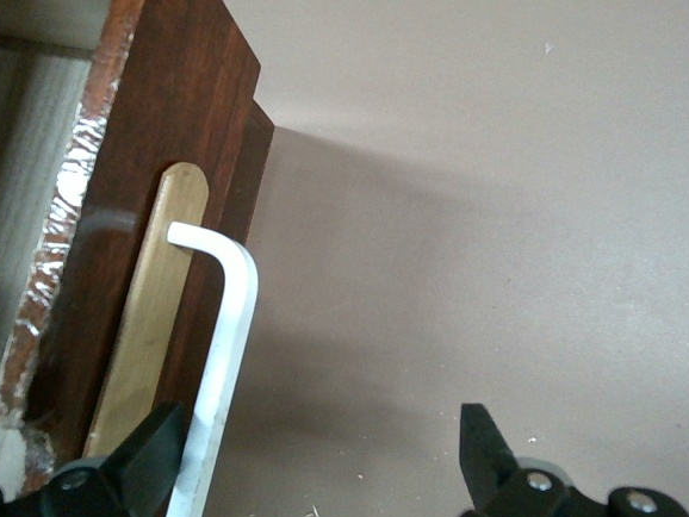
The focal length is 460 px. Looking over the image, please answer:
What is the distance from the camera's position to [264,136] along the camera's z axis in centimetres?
30.0

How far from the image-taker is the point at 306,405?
0.288 metres

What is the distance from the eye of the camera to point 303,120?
31.2cm

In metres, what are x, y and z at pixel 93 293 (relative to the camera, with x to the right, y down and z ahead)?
(-0.076, 0.011, 0.141)

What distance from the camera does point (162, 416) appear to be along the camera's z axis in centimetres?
14.4

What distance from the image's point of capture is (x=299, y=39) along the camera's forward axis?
31.9cm

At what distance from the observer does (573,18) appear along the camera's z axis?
0.286m

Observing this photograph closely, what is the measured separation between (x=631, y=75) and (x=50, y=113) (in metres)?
0.336

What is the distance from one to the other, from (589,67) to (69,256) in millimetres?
299

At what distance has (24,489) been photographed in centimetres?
13.3

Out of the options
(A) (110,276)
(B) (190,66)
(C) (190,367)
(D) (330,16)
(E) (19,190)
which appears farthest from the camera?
(D) (330,16)

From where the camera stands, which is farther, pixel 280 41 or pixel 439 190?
pixel 280 41

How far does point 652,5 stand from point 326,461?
0.345 meters

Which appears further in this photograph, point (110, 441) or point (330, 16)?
point (330, 16)

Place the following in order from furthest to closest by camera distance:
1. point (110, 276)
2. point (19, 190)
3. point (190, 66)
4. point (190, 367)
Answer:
point (19, 190), point (190, 367), point (190, 66), point (110, 276)

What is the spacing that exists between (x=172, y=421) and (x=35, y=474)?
3.9 centimetres

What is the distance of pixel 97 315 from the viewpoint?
0.143m

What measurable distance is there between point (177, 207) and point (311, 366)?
15.6 cm

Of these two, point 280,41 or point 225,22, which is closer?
point 225,22

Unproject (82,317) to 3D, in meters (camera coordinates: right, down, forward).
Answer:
(-0.078, 0.018, 0.138)

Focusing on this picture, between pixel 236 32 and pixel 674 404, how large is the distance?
0.293 metres

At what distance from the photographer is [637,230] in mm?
264

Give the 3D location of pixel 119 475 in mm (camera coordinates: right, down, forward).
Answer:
(-56, 54, 116)
